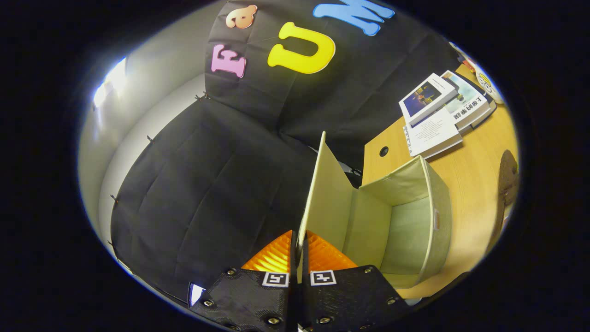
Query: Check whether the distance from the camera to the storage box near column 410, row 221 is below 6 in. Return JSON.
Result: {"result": false}
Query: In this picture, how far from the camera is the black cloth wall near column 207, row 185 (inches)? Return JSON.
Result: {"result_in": 27.6}
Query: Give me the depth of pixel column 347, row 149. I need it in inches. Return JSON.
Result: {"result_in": 36.2}
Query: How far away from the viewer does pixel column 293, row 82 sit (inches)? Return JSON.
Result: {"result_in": 25.8}
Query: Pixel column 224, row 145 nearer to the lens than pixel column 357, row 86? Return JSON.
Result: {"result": false}
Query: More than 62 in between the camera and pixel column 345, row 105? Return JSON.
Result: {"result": false}
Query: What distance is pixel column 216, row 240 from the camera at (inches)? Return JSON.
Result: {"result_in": 23.5}
